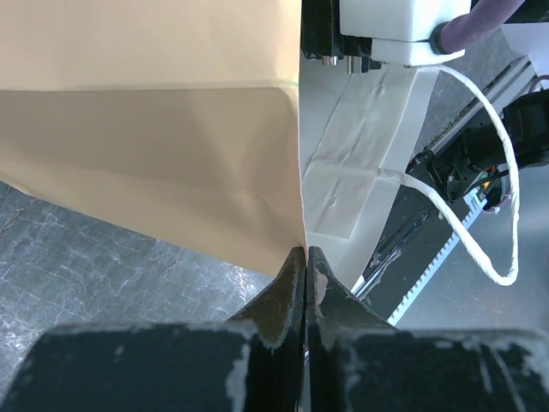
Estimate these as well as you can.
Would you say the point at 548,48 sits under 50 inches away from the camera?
yep
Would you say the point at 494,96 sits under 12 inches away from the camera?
nope
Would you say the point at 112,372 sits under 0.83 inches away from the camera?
nope
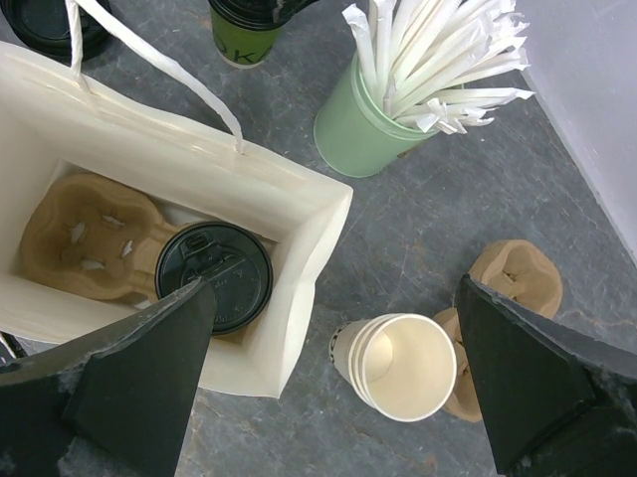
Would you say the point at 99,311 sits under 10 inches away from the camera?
nope
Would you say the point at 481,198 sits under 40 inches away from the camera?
yep
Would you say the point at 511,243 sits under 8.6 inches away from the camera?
nope
